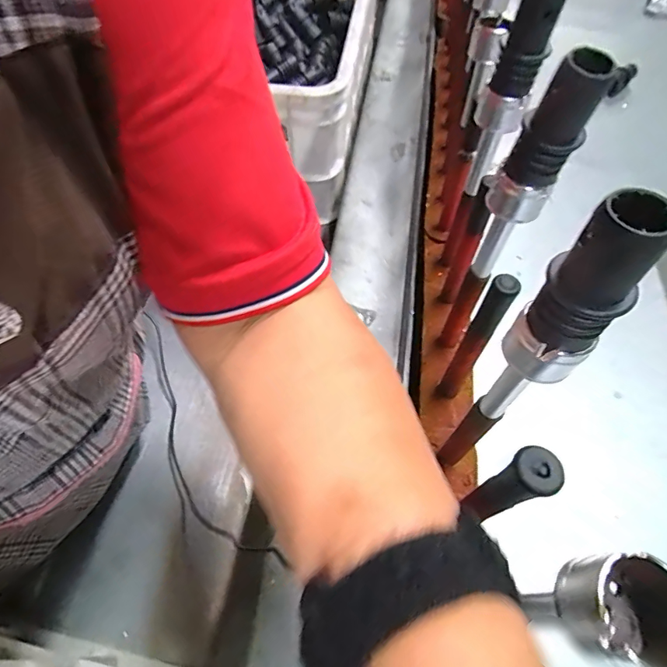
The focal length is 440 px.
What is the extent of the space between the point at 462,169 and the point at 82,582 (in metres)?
0.576

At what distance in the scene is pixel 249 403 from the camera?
193 millimetres

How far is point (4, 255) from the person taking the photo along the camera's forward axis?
138mm

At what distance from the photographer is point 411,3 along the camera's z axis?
885 millimetres

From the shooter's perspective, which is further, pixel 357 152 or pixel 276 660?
pixel 357 152

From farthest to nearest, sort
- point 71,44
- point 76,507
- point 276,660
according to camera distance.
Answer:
point 76,507
point 276,660
point 71,44

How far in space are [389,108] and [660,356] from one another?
492mm

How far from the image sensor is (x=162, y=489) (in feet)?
1.694

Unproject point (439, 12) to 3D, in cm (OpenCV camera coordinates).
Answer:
(19.2, -58.3, 79.9)

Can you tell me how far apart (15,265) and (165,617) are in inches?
17.60

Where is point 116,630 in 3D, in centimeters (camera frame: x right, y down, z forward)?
(-22.1, 30.2, 44.9)

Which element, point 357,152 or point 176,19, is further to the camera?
point 357,152

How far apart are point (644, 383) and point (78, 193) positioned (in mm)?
469

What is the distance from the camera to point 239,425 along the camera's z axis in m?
0.197

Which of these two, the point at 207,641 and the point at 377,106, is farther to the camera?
the point at 377,106

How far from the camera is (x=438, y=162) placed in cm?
55.7

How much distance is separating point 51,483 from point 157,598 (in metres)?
0.214

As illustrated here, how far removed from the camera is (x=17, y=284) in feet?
0.477

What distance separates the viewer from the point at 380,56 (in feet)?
2.484

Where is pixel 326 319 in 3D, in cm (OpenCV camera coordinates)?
(-0.3, -0.7, 21.5)

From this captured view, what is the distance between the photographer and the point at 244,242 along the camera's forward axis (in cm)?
19.1

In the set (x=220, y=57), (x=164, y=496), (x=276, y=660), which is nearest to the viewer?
(x=220, y=57)

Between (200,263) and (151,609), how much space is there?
1.433 ft
